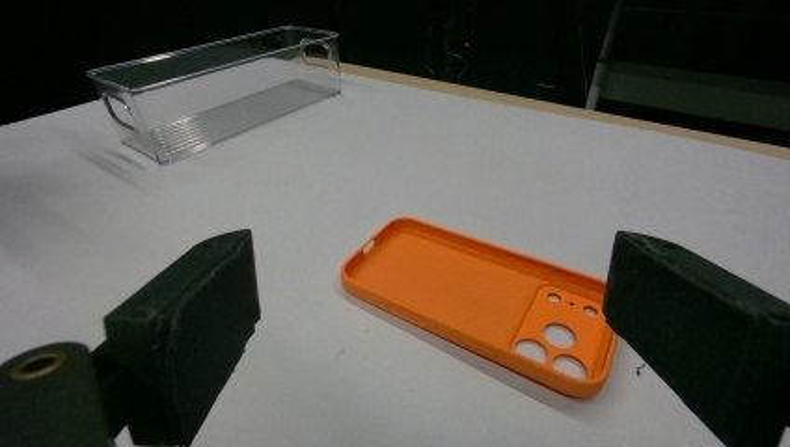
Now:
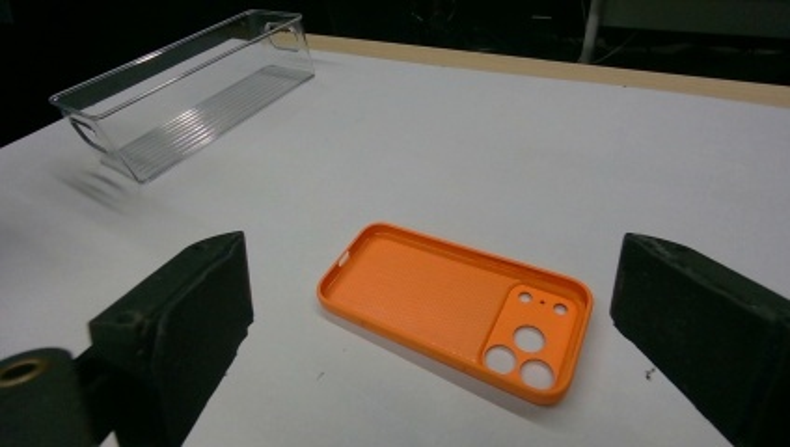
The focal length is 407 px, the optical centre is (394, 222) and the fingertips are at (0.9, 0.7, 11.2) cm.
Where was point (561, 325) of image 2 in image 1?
[592, 326]
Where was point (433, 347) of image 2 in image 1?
[460, 335]
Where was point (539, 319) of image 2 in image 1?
[569, 319]
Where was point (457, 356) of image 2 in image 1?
[486, 345]
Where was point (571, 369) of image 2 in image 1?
[606, 367]
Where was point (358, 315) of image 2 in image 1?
[382, 300]
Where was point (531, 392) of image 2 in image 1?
[567, 383]
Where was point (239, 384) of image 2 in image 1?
[254, 355]
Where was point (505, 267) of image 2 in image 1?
[533, 267]
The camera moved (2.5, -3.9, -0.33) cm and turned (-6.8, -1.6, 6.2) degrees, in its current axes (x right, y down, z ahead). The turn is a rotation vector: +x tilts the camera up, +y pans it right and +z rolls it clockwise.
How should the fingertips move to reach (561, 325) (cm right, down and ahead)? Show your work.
Match in image 1: (592, 326)
Lens distortion: small
With the camera's turn undone = (592, 326) rotated by (6.8, 1.6, -6.2) degrees = (610, 255)
Parallax in y = 255 - 325 = -70 px
Pixels from centre = 255 - 222 = 33 px
Depth = (focal length * move down - pixels from centre * move ahead) / parallax = (407 * (-3.9) - 33 * (-0.33)) / (-70) = (-1587.3 - (-10.89)) / (-70) = -1576.41 / (-70) = 22.5 cm
Right of the camera = (x - centre x) * depth / focal length = (561 - 394) * 22.5 / 407 = 9.2 cm
Down from the camera = (y - centre y) * depth / focal length = (325 - 222) * 22.5 / 407 = 5.7 cm
From the fingertips = (right, down, depth) - fingertips = (9.2, 5.7, 22.5) - (0.9, 0.7, 11.2) = (8.3, 5.0, 11.3) cm
Between the fingers? no
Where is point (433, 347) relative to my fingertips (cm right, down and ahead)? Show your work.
Match in image 1: (460, 335)
Lens distortion: small
With the camera's turn undone = (460, 335) rotated by (6.8, 1.6, -6.2) degrees = (479, 277)
Parallax in y = 277 - 347 = -70 px
Pixels from centre = 277 - 222 = 55 px
Depth = (focal length * move down - pixels from centre * move ahead) / parallax = (407 * (-3.9) - 55 * (-0.33)) / (-70) = (-1587.3 - (-18.15)) / (-70) = -1569.15 / (-70) = 22.4 cm
Right of the camera = (x - centre x) * depth / focal length = (433 - 394) * 22.4 / 407 = 2.1 cm
Down from the camera = (y - centre y) * depth / focal length = (347 - 222) * 22.4 / 407 = 6.9 cm
From the fingertips = (right, down, depth) - fingertips = (2.1, 6.9, 22.4) - (0.9, 0.7, 11.2) = (1.2, 6.2, 11.2) cm
Between the fingers? no
